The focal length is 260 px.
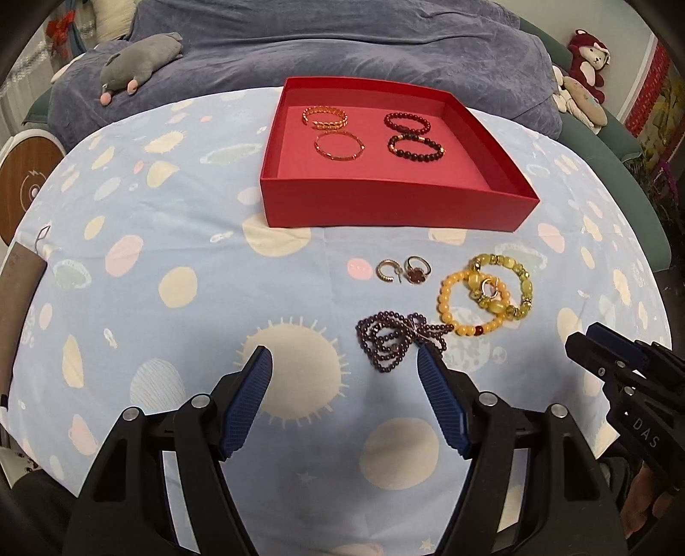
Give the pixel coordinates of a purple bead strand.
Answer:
(396,340)

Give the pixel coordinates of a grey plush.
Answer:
(141,60)

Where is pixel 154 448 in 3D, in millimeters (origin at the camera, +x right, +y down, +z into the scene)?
(-63, 57, 57)

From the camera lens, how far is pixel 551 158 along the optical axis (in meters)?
0.362

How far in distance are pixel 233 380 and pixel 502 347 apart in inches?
7.23

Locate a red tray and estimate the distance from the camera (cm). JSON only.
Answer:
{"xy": [385, 201], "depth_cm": 18.7}

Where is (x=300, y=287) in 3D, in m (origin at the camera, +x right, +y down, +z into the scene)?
(-0.030, 0.006, 0.181)

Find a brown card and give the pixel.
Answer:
(19,274)

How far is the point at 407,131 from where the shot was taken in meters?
0.297

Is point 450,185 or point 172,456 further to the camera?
point 450,185

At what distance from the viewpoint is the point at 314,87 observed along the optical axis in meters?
0.294

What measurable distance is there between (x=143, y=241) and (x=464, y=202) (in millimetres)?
279

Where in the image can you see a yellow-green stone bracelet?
(514,285)

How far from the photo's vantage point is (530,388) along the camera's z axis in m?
0.154

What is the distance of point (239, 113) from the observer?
1.000ft

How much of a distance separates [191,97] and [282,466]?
0.964 metres

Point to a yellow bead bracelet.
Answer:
[460,306]

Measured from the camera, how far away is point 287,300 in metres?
0.175

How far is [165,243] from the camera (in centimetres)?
18.7

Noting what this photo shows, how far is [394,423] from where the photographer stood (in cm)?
14.1

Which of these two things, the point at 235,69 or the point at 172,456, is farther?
the point at 235,69

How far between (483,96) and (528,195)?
0.859 meters

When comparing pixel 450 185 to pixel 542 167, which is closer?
pixel 450 185
